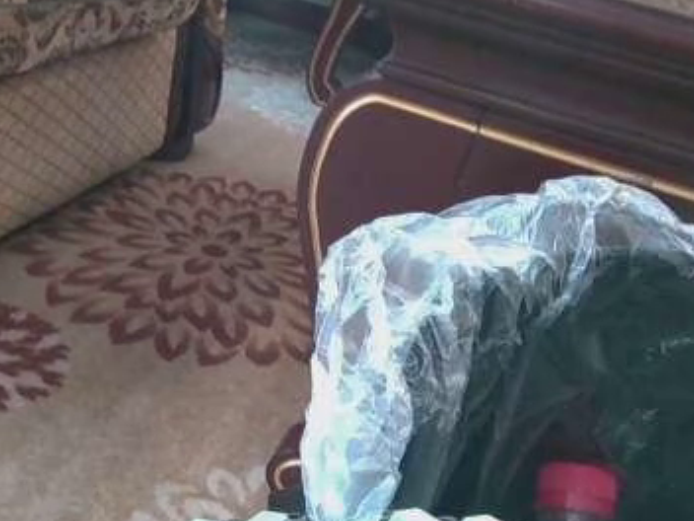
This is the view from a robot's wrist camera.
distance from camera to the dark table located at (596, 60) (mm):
504
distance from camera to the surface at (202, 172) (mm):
1421
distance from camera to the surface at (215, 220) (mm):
1264
